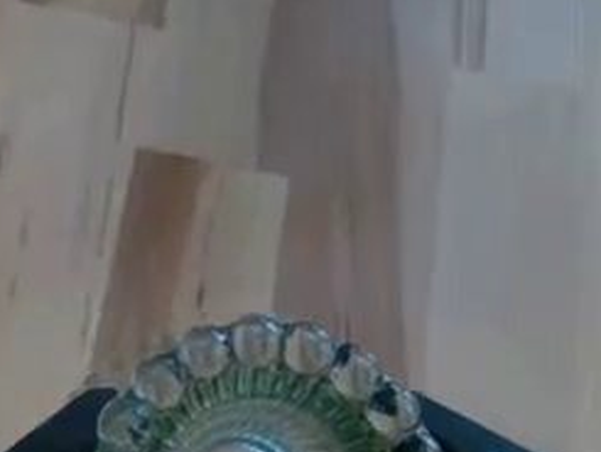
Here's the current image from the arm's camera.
[request] I want to know how far the point at (266, 146) is from the camera. Reply in plain English.
[reply] In camera coordinates, the point at (266, 146) has a depth of 23.1cm.
[request] what depth is the point at (42, 251) at
Reply in plain English.
[reply] The range from the camera to the point at (42, 251) is 20.3cm.
[request] Check whether the distance from the camera to the point at (96, 195) exceeds 12cm. Return a boolean.
[reply] True
[request] Report the depth value at the point at (50, 84). Reply in plain English.
[reply] From the viewpoint of this photo, the point at (50, 84) is 22.2cm away.
[request] Estimate depth: the point at (136, 205). Reply in plain English.
[reply] The picture puts the point at (136, 205) at a depth of 21.5cm.
[request] how far is the point at (374, 246) from the point at (136, 205) in real life
Reply in plain English.
[reply] Going straight from the point at (136, 205) to the point at (374, 246) covers 6.7cm.
[request] Quick one: depth of the point at (234, 195)? Reply in plain English.
[reply] The point at (234, 195) has a depth from the camera of 22.3cm.
[request] Tell me the distance from the viewpoint to the point at (374, 246). Reply in plain English.
[reply] The point at (374, 246) is at a depth of 22.7cm.
